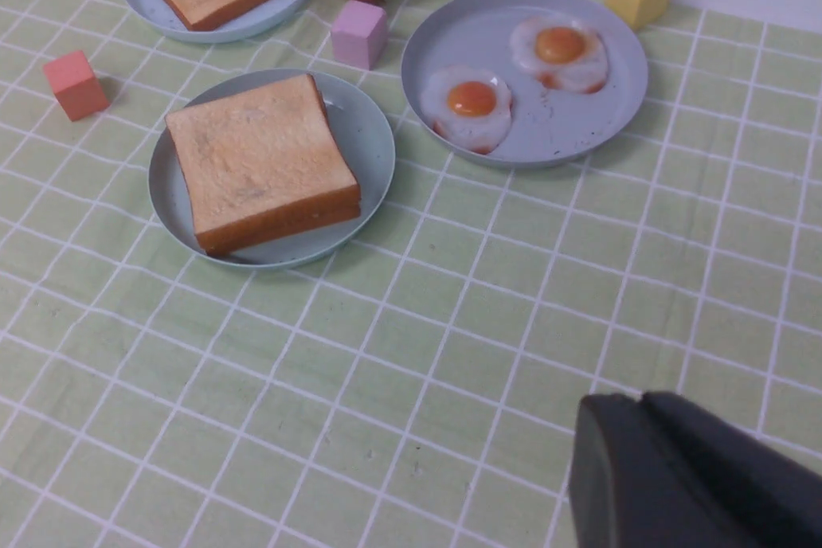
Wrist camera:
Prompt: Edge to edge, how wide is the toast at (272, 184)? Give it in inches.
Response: The toast at (272, 184): about 4.4in.

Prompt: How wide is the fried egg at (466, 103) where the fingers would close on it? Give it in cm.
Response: 7.4cm

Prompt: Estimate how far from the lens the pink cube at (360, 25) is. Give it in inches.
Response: Looks like 23.0in.

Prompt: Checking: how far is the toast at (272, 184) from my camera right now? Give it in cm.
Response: 50.5cm.

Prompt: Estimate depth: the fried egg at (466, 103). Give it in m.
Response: 0.561m from the camera.

